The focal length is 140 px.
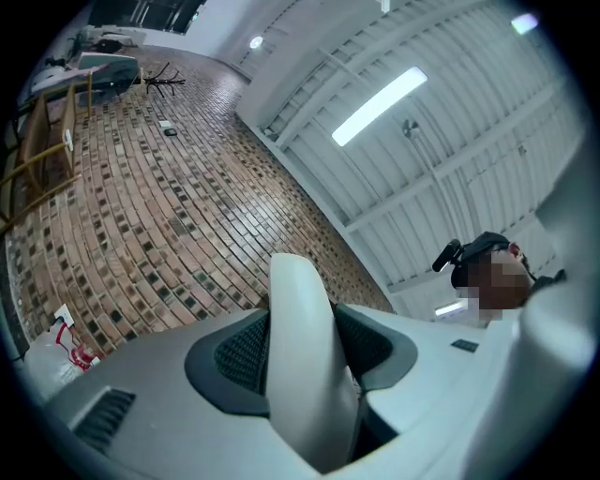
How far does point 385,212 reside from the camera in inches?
66.44

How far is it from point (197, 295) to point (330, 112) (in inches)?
90.05

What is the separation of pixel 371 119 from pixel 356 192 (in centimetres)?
98.6

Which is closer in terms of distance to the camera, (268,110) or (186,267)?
(186,267)

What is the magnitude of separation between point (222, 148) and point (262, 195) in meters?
0.59

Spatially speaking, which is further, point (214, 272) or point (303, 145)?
point (303, 145)

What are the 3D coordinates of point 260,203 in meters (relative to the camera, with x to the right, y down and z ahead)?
(-0.325, -0.273, 1.083)

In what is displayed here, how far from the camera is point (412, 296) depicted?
7.243 ft

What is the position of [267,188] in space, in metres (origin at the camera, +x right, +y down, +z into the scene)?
(-0.302, -0.447, 1.224)

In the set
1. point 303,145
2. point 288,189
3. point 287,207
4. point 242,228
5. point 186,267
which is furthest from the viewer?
point 303,145

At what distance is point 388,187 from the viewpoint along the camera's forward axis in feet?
5.40

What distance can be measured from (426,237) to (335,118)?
6.824 ft

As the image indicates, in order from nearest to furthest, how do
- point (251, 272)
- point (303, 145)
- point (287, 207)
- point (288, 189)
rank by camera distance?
point (251, 272)
point (287, 207)
point (288, 189)
point (303, 145)

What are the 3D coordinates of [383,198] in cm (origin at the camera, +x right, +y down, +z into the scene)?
(113.9, -55.0, 174.7)

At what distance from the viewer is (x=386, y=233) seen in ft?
6.32

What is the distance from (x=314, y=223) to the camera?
1.50m

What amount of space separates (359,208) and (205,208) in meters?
1.92

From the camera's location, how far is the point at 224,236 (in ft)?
2.52

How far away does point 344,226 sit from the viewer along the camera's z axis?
6.787ft

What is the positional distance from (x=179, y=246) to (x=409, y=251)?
103.98 inches

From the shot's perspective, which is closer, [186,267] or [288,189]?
[186,267]

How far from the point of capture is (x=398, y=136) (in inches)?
50.22

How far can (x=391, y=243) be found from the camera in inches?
77.18
